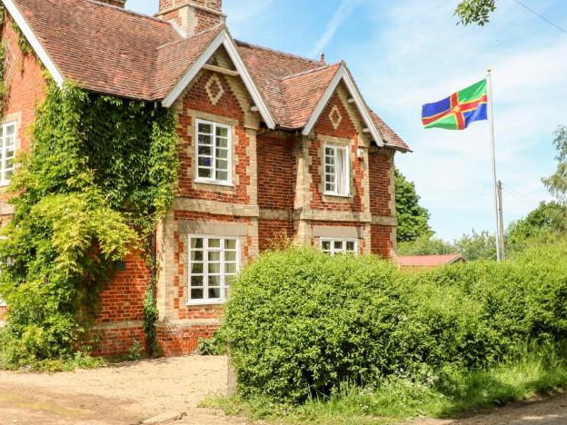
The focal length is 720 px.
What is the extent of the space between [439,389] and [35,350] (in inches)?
376

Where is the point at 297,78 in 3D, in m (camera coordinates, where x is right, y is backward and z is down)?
(0.48, -24.42, -4.58)

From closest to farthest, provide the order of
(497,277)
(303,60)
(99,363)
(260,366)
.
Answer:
(260,366), (497,277), (99,363), (303,60)

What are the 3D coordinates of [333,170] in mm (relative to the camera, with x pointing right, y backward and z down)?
(1640, -23715, -1401)

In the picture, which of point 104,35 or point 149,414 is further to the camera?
point 104,35

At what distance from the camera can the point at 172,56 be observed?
20.3 meters

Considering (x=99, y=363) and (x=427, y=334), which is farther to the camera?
(x=99, y=363)

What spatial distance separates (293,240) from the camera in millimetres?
22249

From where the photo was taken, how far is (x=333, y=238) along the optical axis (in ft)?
76.0

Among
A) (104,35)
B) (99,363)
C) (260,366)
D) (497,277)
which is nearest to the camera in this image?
(260,366)

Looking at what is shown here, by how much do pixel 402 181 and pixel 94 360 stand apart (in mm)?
55181

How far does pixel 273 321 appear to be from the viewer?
1051 centimetres

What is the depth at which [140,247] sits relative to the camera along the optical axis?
18036 millimetres

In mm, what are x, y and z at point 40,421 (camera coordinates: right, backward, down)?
(-3552, -10640, 3058)

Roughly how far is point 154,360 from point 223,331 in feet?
23.5

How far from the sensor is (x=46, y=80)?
17.7 m

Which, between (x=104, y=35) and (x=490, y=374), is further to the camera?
(x=104, y=35)

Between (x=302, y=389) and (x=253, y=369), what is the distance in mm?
774

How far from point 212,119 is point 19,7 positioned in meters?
5.72

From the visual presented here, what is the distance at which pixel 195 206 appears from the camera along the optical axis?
1937 cm

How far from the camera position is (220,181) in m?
20.1

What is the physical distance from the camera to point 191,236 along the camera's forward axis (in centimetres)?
1920

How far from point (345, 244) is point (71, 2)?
11265 mm
